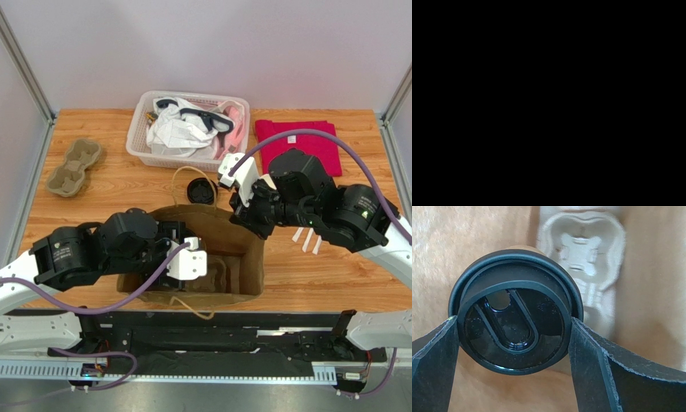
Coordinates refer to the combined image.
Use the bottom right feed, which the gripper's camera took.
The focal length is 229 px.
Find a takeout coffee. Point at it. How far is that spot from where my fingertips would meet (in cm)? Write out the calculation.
Where the fingertips would meet: at (515, 323), depth: about 14.9 cm
Takeout coffee: at (515, 318), depth: about 13.8 cm
Forward = object depth - fingertip depth = 13.8 - 14.9 = -1.1 cm
Right of the fingertips: about 0.0 cm
Down from the fingertips: about -0.4 cm
Straight-line distance = sqrt(forward^2 + right^2 + down^2) = sqrt((-1.1)^2 + 0.0^2 + (-0.4)^2) = 1.2 cm
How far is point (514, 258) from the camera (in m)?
0.132
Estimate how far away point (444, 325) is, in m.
0.121
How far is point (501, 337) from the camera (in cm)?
14.1
